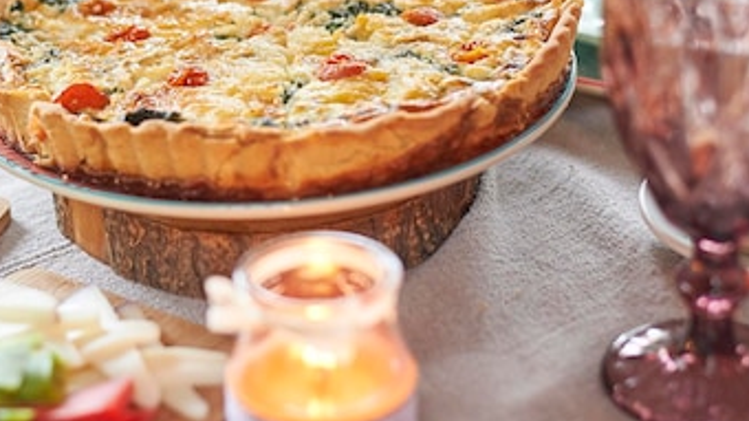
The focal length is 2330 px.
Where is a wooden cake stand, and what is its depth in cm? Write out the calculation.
Position in the image: (234, 236)
Opposite edges: (67, 236), (468, 210)
Span in pixels = √((468 − 67)² + (236 − 210)²) = 402 px
Actual span ≈ 16.2 cm
Depth = focal length × actual span ÷ span in pixels = 2330 × 16.2 ÷ 402 = 93.9 cm
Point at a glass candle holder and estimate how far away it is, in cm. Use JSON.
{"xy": [316, 360], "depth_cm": 81.8}
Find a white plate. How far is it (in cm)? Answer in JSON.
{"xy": [225, 210], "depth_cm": 87.6}
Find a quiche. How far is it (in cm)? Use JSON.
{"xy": [274, 49], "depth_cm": 99.7}
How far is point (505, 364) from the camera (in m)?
0.876
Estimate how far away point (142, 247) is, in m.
0.938
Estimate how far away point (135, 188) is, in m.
0.905
